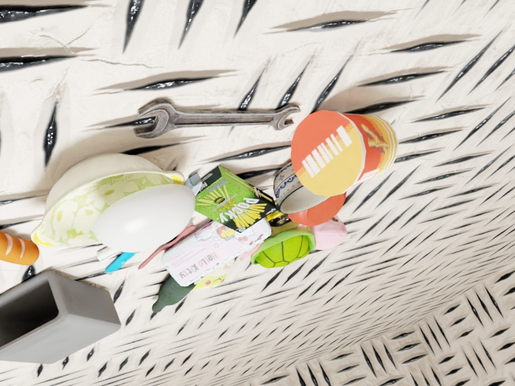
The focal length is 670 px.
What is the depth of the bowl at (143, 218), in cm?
91.7
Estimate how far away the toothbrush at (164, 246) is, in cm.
122.1
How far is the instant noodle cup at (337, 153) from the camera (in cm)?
100.5
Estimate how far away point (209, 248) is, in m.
1.173
